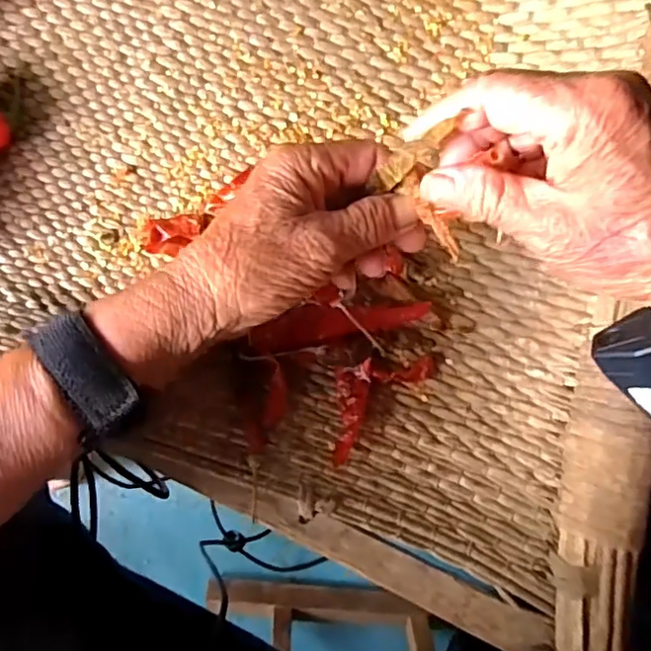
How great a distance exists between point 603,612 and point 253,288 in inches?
9.27

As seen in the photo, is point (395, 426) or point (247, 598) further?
point (247, 598)

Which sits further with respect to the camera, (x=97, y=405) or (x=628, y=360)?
(x=628, y=360)

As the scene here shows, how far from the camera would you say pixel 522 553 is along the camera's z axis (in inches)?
12.76

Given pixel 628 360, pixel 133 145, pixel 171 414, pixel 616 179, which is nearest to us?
pixel 616 179

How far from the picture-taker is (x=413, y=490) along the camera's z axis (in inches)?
13.20

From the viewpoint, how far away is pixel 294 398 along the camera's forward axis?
33.9 centimetres

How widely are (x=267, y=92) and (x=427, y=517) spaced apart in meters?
0.27

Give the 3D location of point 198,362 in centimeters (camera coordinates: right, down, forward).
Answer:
(-7.4, 2.1, 33.0)

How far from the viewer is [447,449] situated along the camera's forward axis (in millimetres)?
339

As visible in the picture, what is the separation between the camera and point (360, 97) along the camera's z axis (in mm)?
373

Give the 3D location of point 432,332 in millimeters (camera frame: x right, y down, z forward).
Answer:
(62, 4, 355)

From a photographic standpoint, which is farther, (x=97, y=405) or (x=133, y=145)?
(x=133, y=145)

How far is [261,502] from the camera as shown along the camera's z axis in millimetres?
323

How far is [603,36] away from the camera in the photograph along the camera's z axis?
1.156 feet

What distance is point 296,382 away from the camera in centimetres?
34.1

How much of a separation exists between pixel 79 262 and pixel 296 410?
0.519 feet

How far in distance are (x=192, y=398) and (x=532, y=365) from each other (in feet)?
0.63

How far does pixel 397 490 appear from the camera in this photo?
0.33 meters

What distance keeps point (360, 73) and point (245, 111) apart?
3.11 inches

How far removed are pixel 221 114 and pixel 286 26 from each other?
74 mm

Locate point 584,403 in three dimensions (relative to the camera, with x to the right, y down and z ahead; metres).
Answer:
(0.132, 0.040, 0.318)

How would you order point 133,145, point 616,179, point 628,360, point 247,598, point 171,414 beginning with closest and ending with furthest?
point 616,179 < point 628,360 < point 171,414 < point 133,145 < point 247,598
